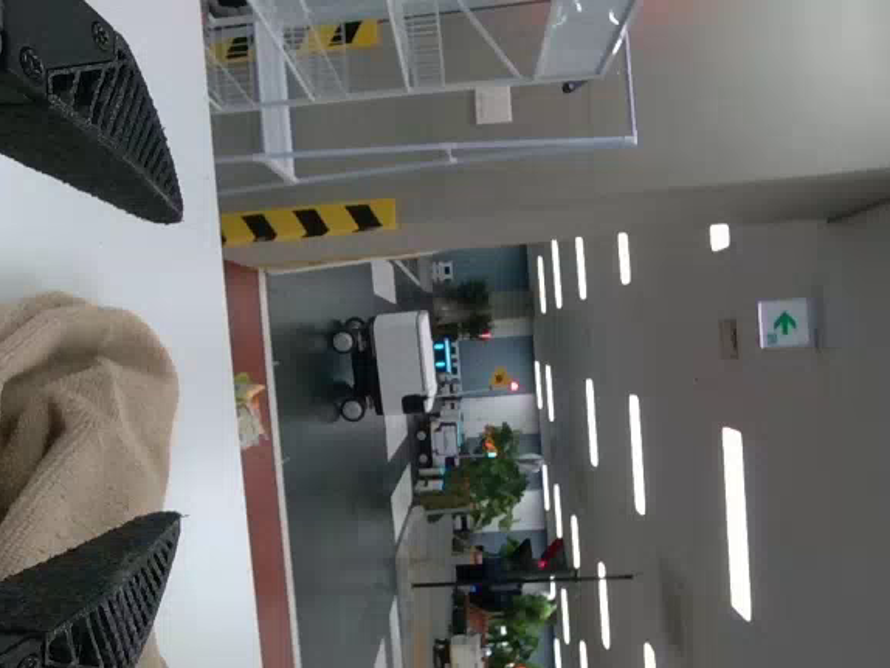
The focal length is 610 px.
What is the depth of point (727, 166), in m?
1.993
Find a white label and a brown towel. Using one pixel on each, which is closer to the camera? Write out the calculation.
White label: at (783, 321), depth: about 290.2 cm
Brown towel: at (50, 399), depth: about 27.1 cm
Depths: 27.1 < 290.2
Closer: brown towel
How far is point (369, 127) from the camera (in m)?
2.128
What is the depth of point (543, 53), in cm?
153.7
